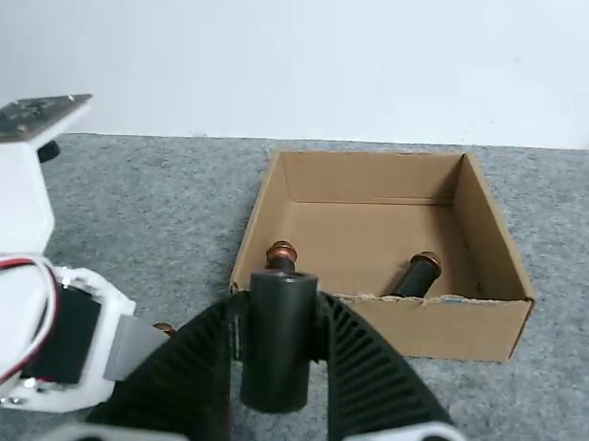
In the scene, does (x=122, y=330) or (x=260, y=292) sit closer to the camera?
(x=260, y=292)

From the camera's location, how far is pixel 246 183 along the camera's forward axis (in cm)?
41.1

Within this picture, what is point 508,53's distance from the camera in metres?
0.396

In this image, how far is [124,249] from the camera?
1.111 ft

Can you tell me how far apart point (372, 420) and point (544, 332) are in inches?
8.76

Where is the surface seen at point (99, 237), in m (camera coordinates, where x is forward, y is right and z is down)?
(0.352, -0.157, 0.014)

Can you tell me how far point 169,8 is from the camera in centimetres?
41.8

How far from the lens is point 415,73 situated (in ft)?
1.379

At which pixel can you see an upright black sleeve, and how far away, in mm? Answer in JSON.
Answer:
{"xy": [275, 335], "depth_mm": 115}

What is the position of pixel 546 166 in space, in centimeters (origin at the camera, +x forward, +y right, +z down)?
(41.3, 24.3, -5.2)

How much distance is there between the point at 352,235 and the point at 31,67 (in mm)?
408

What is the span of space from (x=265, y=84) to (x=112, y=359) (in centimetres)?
34.4

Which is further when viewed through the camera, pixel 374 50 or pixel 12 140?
pixel 374 50

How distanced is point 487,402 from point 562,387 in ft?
0.141

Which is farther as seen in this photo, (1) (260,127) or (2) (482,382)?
(1) (260,127)

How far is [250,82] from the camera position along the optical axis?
0.452 m

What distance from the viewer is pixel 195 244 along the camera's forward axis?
339 millimetres

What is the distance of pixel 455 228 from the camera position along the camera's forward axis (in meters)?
0.337
